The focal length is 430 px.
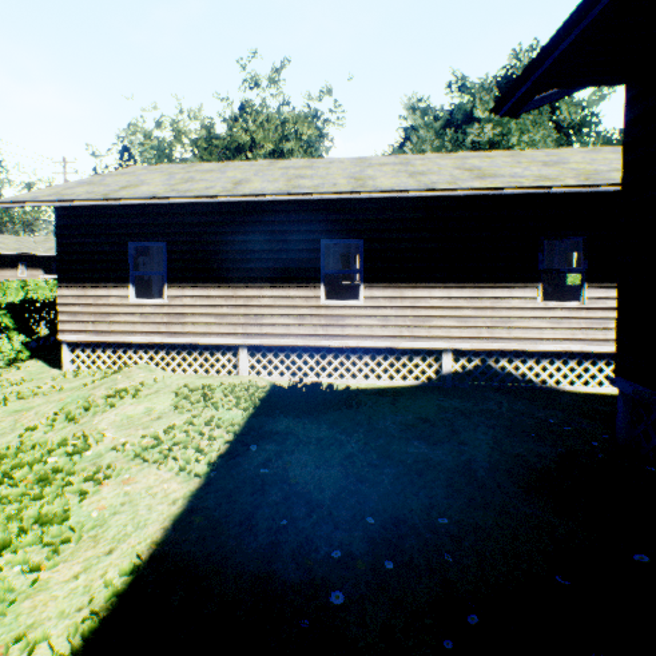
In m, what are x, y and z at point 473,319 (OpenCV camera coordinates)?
(3.39, -0.23, 10.34)

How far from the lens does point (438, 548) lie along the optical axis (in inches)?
135

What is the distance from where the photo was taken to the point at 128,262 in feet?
35.1

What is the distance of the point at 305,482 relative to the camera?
14.2 ft

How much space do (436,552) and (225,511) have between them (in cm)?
174

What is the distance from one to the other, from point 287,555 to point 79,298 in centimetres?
1025

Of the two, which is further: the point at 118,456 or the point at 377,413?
the point at 377,413

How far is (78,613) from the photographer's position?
2.68 metres

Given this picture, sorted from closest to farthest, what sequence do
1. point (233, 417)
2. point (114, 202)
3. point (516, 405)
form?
point (233, 417) → point (516, 405) → point (114, 202)

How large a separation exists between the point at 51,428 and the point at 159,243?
6.01 meters

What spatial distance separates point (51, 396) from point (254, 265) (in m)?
5.26

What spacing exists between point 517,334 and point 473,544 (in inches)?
304

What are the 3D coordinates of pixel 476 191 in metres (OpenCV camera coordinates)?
(3.00, -2.81, 8.74)

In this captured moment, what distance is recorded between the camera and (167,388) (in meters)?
7.45

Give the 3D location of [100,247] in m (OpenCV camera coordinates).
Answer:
(-5.99, -2.12, 10.71)

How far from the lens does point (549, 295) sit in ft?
65.1

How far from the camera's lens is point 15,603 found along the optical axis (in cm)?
273

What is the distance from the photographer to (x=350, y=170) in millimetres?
11815

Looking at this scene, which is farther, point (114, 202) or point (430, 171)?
point (430, 171)

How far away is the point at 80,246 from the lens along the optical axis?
1075 centimetres

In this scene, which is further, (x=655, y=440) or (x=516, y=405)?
(x=516, y=405)

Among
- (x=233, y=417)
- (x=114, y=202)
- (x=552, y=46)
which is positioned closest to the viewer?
(x=552, y=46)

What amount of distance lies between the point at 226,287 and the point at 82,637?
8.68 metres
